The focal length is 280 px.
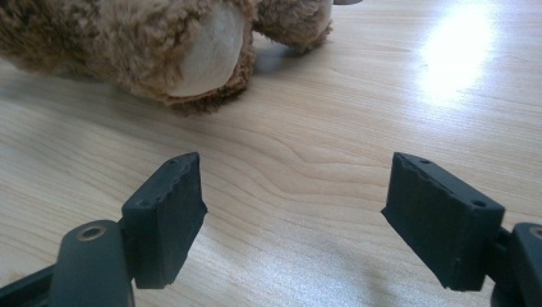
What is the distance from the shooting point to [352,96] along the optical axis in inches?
8.17

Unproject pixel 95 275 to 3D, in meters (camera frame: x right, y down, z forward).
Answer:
(-0.032, 0.022, 0.050)

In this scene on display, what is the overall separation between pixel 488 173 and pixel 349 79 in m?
0.118

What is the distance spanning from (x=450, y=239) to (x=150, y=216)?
0.075 m

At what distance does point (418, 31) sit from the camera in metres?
0.277

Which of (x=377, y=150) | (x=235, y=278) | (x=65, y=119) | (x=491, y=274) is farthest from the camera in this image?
(x=65, y=119)

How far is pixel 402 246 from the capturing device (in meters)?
0.122

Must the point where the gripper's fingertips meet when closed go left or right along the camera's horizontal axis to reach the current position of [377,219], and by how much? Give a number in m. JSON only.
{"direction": "right", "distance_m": 0.042}

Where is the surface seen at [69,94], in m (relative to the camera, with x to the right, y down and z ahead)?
(-0.192, -0.056, 0.263)

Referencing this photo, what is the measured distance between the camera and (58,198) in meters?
0.167

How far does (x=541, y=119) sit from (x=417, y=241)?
154 mm

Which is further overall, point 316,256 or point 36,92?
point 36,92

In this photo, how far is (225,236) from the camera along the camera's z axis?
0.444ft

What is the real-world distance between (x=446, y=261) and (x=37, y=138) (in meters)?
0.271

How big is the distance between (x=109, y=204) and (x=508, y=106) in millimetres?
255

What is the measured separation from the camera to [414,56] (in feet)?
0.786

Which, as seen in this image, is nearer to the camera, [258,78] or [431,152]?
[431,152]

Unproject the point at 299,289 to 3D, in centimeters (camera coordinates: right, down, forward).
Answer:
(1.2, 5.6, 11.4)

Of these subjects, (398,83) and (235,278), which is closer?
(235,278)

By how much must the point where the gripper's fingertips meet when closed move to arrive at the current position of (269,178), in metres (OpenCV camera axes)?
(-0.010, 0.008, 0.047)

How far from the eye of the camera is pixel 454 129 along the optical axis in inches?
6.68

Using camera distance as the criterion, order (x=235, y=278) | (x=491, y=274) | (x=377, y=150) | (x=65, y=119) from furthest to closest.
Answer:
(x=65, y=119) > (x=377, y=150) > (x=235, y=278) > (x=491, y=274)

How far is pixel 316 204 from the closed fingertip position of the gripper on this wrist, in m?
0.039

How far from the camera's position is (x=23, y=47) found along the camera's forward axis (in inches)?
7.63

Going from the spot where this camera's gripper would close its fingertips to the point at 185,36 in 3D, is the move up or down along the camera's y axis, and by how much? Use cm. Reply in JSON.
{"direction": "up", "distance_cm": 7.1}

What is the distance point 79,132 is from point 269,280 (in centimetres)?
19.0

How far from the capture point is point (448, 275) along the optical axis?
7.1 cm
